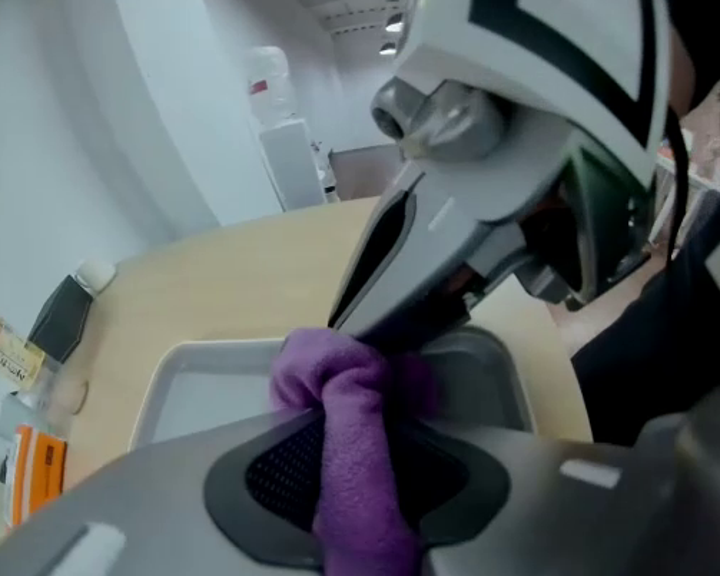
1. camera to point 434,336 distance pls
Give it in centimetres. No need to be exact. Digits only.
9
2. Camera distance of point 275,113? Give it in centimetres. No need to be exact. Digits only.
107
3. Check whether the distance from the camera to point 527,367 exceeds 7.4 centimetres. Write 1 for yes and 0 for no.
1
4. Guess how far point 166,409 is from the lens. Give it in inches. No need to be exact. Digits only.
5
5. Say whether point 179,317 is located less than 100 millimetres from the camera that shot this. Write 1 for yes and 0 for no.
0
